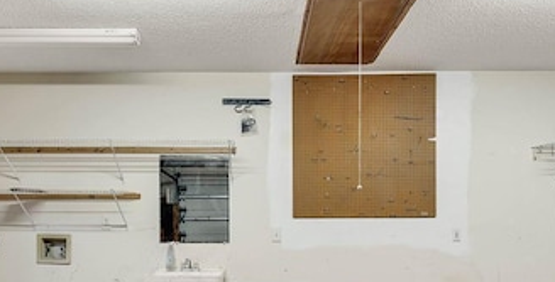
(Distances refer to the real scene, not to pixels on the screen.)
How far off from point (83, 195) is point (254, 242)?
4.67 ft

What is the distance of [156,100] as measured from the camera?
524cm

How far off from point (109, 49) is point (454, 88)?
273 cm

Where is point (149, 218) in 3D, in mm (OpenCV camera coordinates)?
(-1031, 626, 5171)

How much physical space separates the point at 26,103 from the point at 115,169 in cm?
92

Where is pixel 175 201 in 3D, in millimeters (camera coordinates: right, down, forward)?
(-827, 490, 5184)

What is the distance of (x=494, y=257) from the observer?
523 centimetres

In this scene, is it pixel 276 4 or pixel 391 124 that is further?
pixel 391 124

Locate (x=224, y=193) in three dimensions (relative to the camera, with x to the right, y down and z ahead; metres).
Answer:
(-0.43, 0.42, 5.20)

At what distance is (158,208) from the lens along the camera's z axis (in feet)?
17.0

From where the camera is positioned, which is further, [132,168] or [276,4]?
[132,168]

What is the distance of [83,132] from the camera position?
17.1 ft

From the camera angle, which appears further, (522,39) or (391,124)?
(391,124)

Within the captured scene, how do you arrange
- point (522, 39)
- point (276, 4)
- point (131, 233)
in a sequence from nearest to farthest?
point (276, 4) → point (522, 39) → point (131, 233)

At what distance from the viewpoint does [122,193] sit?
5.12 metres

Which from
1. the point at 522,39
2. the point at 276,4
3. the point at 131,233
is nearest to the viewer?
the point at 276,4

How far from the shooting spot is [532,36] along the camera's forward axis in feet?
13.9

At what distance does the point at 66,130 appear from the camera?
521 cm

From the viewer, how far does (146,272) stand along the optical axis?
16.9ft

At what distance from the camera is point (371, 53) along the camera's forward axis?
15.0 ft

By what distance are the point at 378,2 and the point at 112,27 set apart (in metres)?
1.60

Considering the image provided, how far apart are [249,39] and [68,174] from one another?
200cm

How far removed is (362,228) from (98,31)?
102 inches
